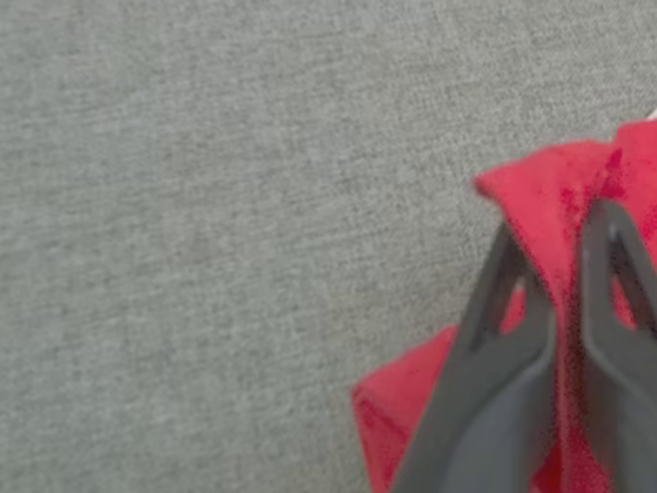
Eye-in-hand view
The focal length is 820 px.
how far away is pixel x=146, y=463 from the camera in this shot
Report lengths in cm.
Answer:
15.0 cm
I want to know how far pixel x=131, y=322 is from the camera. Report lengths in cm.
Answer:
16.1 cm
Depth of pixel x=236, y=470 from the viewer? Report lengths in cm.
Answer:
14.7 cm
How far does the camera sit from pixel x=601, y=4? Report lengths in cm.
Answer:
17.2 cm
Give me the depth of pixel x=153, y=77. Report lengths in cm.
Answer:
18.3 cm
